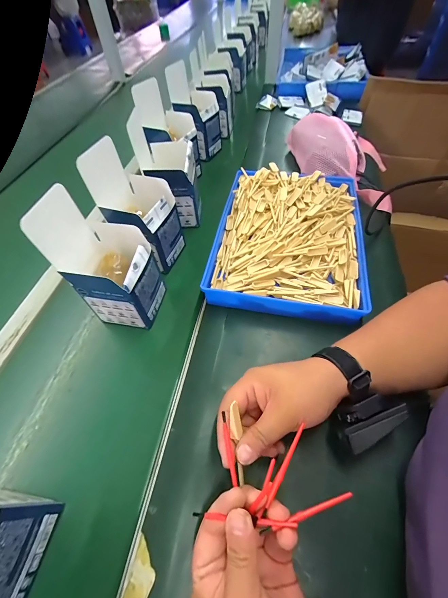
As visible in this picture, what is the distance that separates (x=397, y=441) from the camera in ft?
0.914

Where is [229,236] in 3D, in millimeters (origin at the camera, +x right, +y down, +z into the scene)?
(9, -110, 466)

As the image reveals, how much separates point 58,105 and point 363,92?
1.292m

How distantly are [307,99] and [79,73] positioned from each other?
40.90 inches

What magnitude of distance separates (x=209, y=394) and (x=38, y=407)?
0.718ft

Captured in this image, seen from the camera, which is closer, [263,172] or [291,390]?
[291,390]

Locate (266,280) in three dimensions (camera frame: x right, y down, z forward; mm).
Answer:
(66, -28, 410)

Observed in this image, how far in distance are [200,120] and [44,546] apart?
740 mm

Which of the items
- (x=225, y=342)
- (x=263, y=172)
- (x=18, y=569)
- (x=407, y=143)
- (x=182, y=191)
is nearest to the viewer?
(x=18, y=569)

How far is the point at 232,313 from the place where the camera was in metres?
0.403

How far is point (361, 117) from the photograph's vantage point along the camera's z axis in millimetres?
729

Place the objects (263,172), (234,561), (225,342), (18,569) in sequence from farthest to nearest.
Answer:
(263,172) → (225,342) → (18,569) → (234,561)

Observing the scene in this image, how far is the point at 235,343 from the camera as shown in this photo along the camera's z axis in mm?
371

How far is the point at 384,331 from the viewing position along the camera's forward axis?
0.956 ft

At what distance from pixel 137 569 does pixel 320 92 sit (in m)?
1.063

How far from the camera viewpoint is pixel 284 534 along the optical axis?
203 millimetres

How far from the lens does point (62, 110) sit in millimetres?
1248

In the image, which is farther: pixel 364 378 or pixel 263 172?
pixel 263 172

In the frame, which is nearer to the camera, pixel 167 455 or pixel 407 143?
pixel 167 455

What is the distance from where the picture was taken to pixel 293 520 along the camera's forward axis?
0.209 metres

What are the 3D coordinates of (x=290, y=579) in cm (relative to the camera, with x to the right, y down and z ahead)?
(5.5, 23.0, 21.9)

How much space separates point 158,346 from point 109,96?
115.0cm

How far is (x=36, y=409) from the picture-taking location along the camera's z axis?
1.109 ft
